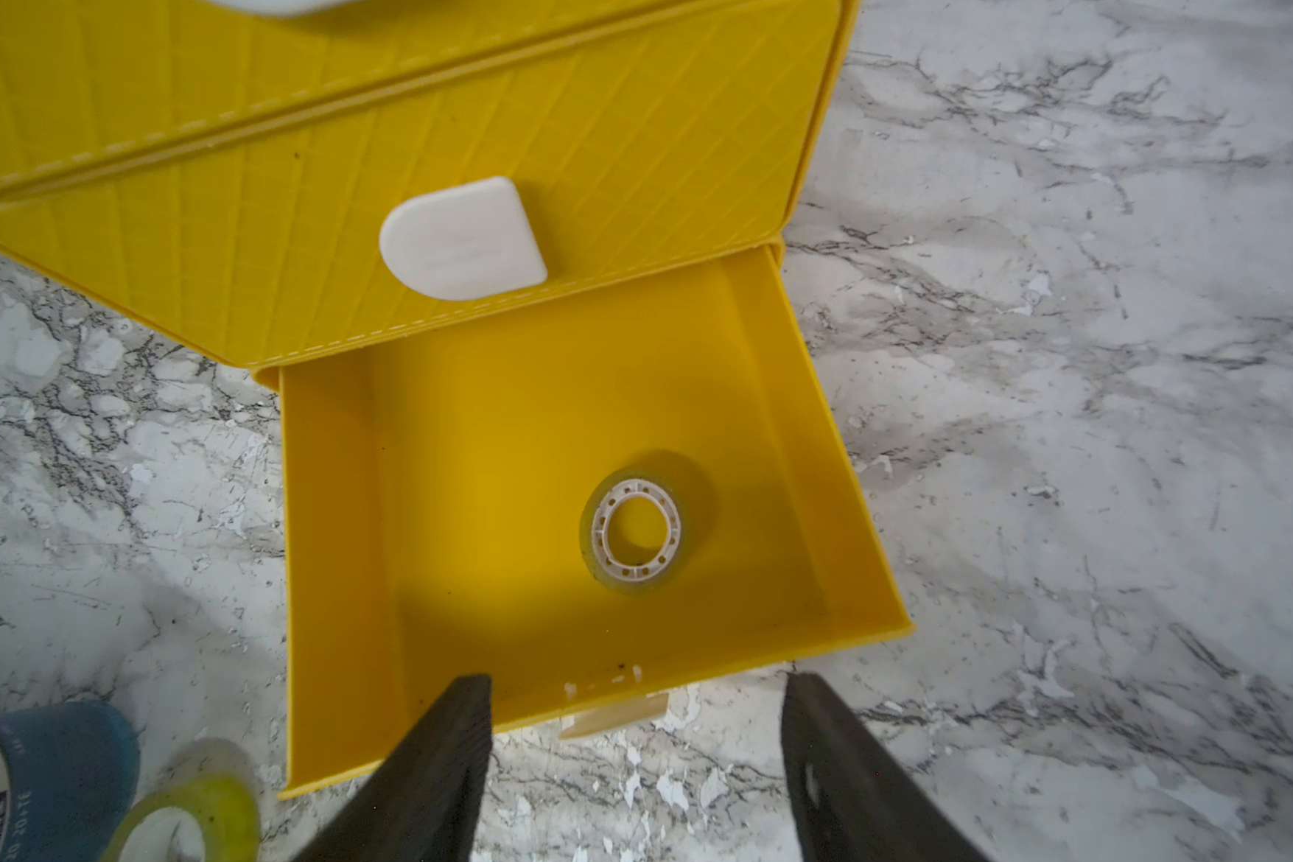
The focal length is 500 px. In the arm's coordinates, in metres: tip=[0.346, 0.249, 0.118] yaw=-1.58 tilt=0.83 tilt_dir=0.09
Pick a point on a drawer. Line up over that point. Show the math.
Drawer: pixel (645, 130)
Spot straight below the gripper: (643, 681)
Offset right in the image ≈ 0.006 m
Offset up in the image ≈ 0.113 m
Image right, in the arm's axes = (cos(yaw), sin(yaw)) = (cos(-1.58), sin(-1.58)) = (-0.009, -1.000)
Image up, in the arm's axes = (-sin(yaw), cos(yaw)) = (1.000, -0.009)
Move = offset right × image right + offset up × image up = 0.006 × (-0.009, -1.000) + 0.113 × (1.000, -0.009) = (0.113, -0.007) m
New position = tip + move = (0.346, 0.249) + (0.113, -0.007) = (0.459, 0.242) m
Distance to move = √(0.113² + (-0.007)²) = 0.113 m
Lined up to begin with (within 0.02 m)? 0.113 ≥ 0.02, so no
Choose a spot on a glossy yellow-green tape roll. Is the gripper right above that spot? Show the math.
Glossy yellow-green tape roll: pixel (199, 821)
Spot straight below the gripper: (643, 681)
Offset right in the image ≈ -0.167 m
Offset up in the image ≈ -0.050 m
Image right, in the arm's axes = (cos(yaw), sin(yaw)) = (cos(-1.58), sin(-1.58)) = (-0.009, -1.000)
Image up, in the arm's axes = (-sin(yaw), cos(yaw)) = (1.000, -0.009)
Move = offset right × image right + offset up × image up = -0.167 × (-0.009, -1.000) + (-0.050) × (1.000, -0.009) = (-0.048, 0.167) m
New position = tip + move = (0.346, 0.249) + (-0.048, 0.167) = (0.298, 0.416) m
Distance to move = √((-0.048)² + 0.167²) = 0.174 m
Lined up (within 0.02 m)? 0.174 ≥ 0.02, so no
